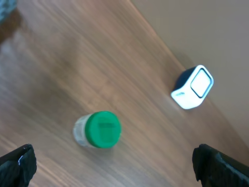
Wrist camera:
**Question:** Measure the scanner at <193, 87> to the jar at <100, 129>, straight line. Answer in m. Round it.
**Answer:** 0.36 m

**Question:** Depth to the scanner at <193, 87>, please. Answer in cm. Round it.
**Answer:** 52 cm

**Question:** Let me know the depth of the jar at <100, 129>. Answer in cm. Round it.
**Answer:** 29 cm

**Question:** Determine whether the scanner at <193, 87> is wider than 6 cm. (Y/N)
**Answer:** Y

